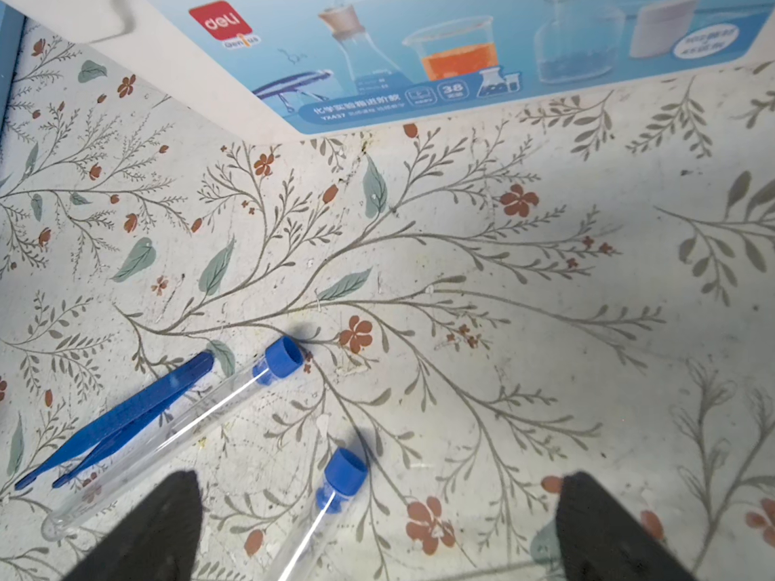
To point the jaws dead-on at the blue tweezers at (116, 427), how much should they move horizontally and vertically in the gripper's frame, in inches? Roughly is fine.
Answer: 5 inches to the left, 4 inches down.
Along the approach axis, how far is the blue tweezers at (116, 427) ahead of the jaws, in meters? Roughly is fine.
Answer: ~0.10 meters.
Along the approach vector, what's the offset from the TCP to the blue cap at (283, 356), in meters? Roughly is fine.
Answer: ~0.10 meters.
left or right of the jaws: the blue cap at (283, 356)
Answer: Left.
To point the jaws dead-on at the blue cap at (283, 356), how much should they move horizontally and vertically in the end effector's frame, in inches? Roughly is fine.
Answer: 2 inches to the left, 2 inches down.
